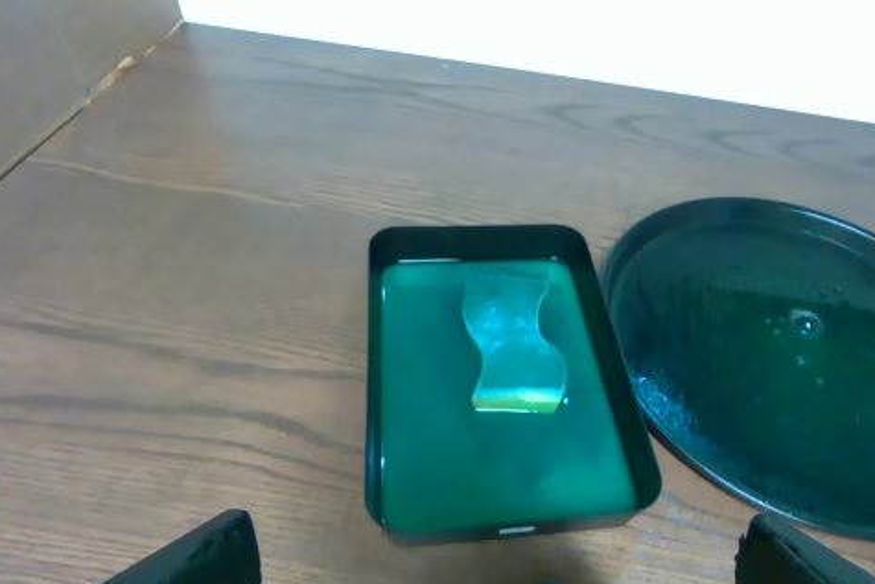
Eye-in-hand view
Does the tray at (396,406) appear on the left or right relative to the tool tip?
Left
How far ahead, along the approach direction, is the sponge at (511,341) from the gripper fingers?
Approx. 0.337 m
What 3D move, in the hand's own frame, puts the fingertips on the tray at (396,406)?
0.075 m to the left; 0.170 m down; 0.299 m forward
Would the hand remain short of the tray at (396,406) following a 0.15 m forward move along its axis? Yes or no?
Yes
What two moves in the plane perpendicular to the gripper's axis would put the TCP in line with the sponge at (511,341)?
0.009 m to the right; 0.136 m down
